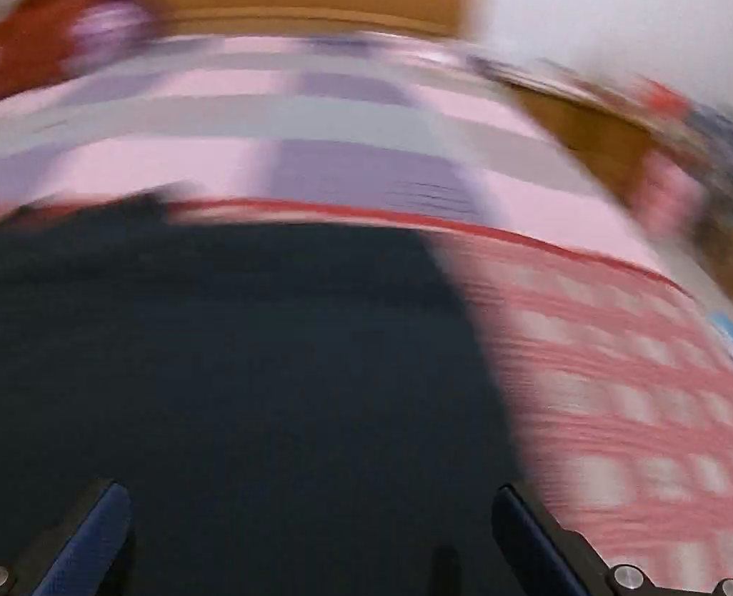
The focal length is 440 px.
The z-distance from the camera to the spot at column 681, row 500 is 26.6cm.
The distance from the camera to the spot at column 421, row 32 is 162.2cm.
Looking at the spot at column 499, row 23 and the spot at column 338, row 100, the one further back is the spot at column 499, row 23.
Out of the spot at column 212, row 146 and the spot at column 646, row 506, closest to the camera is the spot at column 646, row 506.
